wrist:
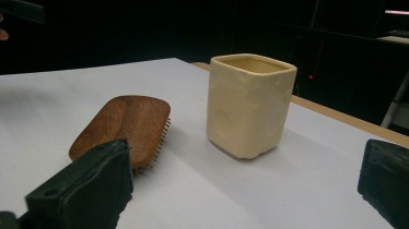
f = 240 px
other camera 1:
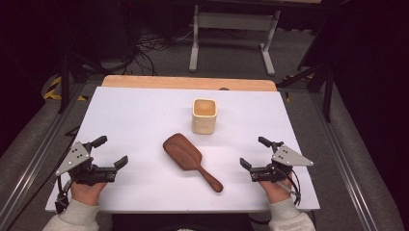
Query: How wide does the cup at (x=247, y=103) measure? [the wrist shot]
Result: 0.096 m.
